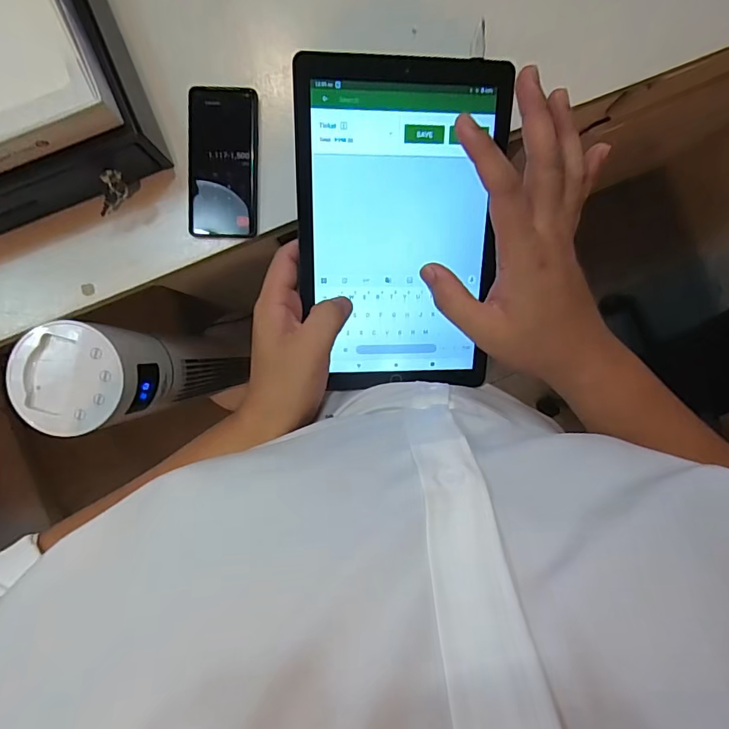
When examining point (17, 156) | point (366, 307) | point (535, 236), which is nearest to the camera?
point (535, 236)

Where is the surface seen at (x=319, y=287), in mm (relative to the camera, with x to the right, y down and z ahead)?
(-36, -61, 366)

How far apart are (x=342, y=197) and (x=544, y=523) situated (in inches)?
10.44

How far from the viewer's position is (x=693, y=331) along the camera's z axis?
108.4cm

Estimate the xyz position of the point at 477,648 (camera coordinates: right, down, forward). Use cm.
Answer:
(3.6, 9.0, 14.6)

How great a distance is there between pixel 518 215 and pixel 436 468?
0.526 feet

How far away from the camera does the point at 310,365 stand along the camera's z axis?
1.042 feet

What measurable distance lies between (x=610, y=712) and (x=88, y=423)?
0.56 metres

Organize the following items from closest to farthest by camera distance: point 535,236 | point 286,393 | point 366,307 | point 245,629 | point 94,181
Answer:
point 245,629, point 535,236, point 286,393, point 366,307, point 94,181

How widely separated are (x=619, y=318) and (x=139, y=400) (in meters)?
1.32

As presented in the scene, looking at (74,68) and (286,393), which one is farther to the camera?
(74,68)

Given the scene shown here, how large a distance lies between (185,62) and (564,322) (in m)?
0.52

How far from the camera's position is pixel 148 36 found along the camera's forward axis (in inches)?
20.84

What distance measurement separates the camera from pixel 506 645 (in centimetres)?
14.5

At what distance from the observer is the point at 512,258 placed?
11.22 inches

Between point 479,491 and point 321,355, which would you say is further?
point 321,355

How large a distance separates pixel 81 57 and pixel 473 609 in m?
0.51

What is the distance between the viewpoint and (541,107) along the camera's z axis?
0.28 m

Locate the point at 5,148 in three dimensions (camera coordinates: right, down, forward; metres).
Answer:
(-0.321, -0.193, 0.410)

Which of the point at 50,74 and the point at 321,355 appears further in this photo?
the point at 50,74

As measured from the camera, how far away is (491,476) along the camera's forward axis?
8.45 inches

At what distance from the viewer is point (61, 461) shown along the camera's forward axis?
4.232ft

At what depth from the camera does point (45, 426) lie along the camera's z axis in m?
0.53
